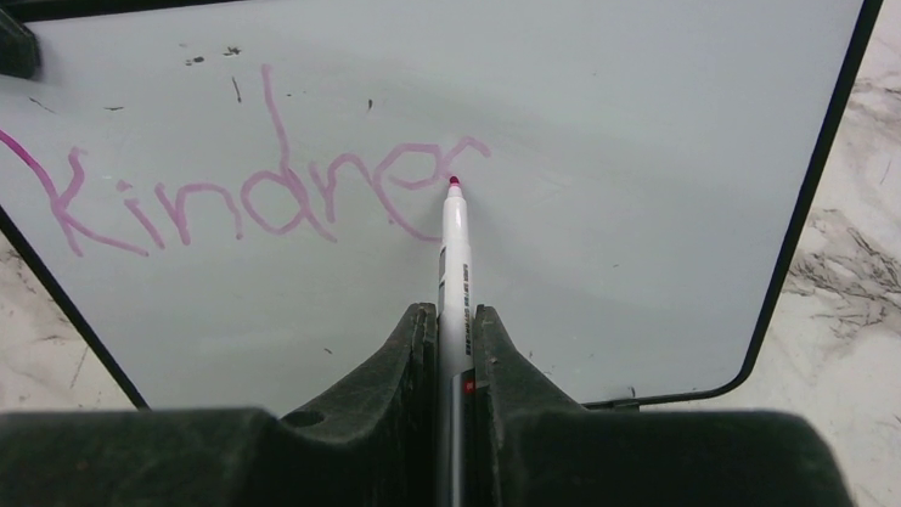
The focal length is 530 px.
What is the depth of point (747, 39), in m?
0.161
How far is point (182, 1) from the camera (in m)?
0.147
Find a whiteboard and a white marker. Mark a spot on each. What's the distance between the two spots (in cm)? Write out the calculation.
Whiteboard: pixel (225, 150), depth ≈ 17.6 cm
White marker: pixel (454, 258), depth ≈ 15.5 cm
Offset across the image ≈ 8.6 cm
Depth offset = 17.6 − 15.5 = 2.1 cm
Total distance = √(offset across the image² + depth offset²) = √(8.6² + 2.1²) = 8.9 cm
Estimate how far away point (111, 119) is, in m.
0.168
